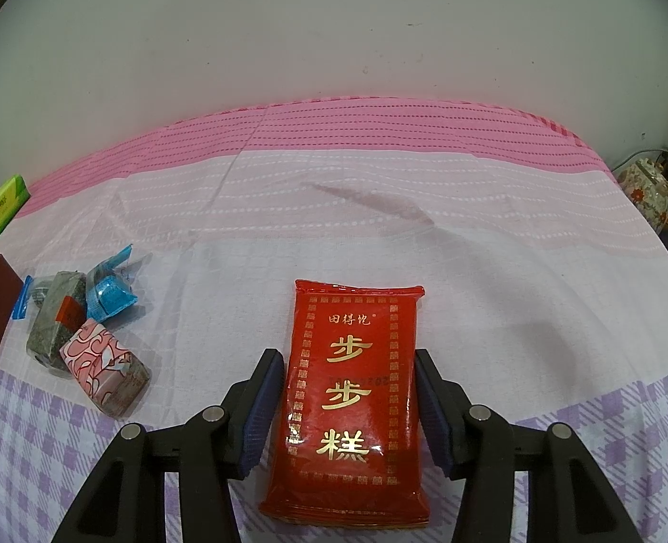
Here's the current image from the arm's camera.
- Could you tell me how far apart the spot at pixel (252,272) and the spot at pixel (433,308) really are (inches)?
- My estimate is 3.8 in.
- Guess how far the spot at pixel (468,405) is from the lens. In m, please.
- I'd say 0.076 m.
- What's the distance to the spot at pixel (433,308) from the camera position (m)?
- About 0.140 m.
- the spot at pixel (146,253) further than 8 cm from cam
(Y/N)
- Y.
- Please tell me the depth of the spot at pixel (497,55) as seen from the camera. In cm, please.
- 28.2 cm, roughly.
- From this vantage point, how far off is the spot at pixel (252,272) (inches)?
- Looks like 6.2 in.
